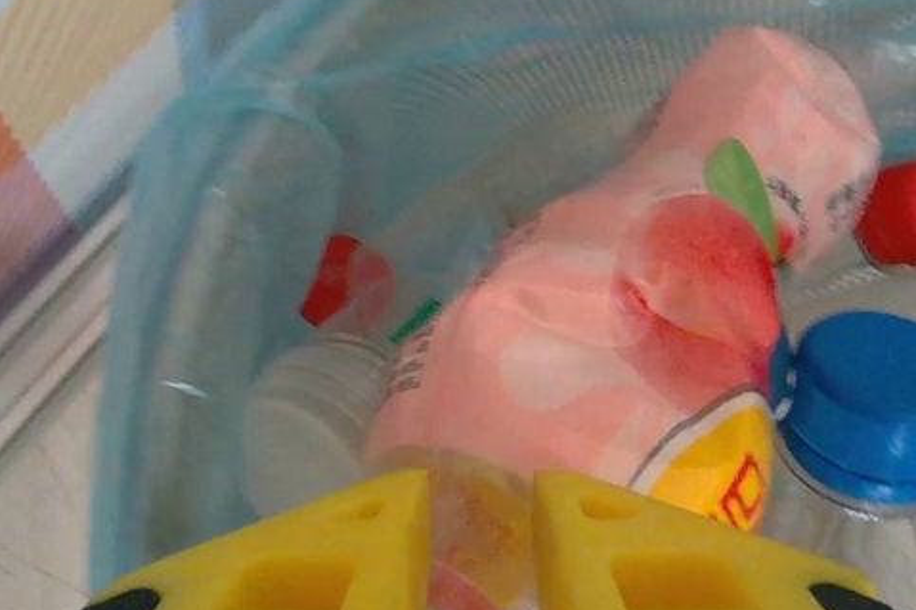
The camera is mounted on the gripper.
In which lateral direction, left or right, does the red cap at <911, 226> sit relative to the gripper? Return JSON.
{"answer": "right"}
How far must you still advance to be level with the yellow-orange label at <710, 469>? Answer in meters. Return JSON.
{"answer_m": 0.014}
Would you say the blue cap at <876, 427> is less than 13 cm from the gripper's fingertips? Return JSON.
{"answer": true}
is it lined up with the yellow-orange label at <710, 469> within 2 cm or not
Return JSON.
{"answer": false}
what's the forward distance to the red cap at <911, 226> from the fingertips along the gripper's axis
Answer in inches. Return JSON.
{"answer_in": 5.0}
